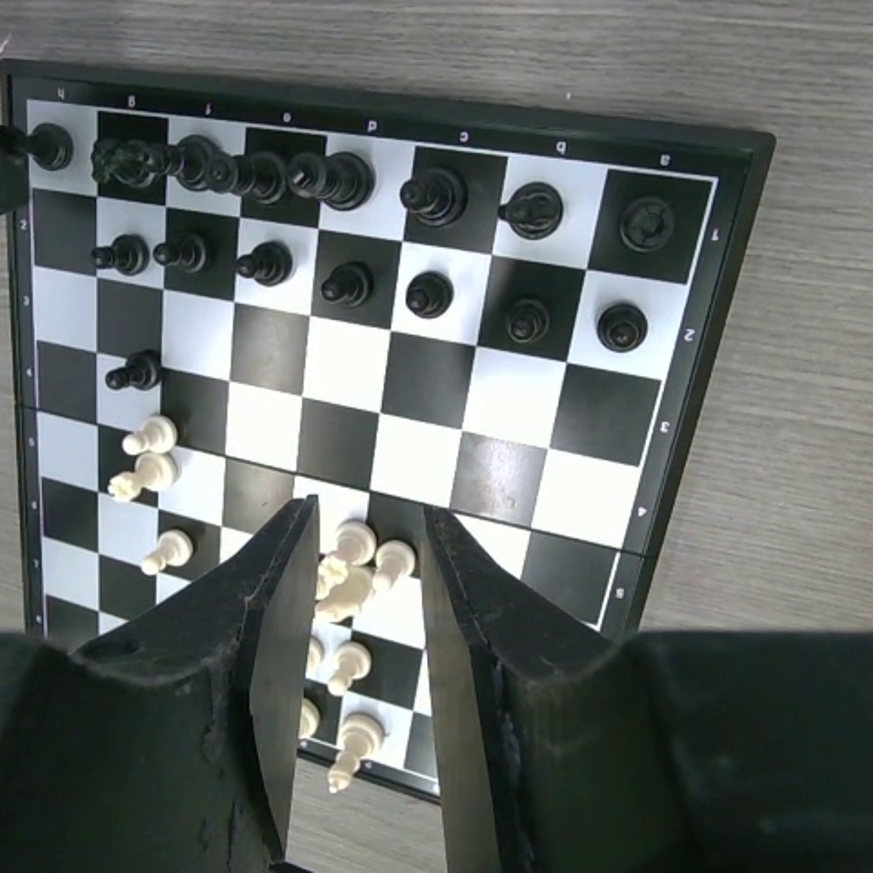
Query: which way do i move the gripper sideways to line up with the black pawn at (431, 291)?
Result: right
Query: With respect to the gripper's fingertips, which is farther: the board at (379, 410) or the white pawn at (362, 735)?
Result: white pawn
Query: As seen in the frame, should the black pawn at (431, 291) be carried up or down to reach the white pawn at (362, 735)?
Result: down
